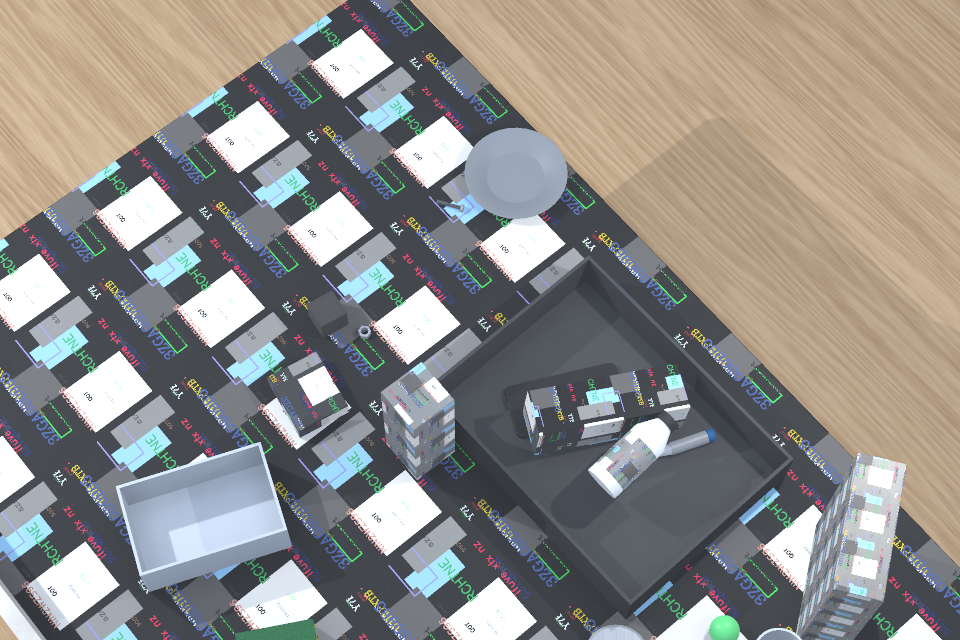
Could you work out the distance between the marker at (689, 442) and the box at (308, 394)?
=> They're about 0.53 m apart.
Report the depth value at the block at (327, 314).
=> 2.59 m or so.
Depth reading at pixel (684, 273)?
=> Approximately 3.36 m.
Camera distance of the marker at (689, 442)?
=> Roughly 2.54 m.
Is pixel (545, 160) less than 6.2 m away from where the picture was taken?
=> Yes
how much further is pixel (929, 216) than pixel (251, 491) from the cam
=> About 0.89 m.
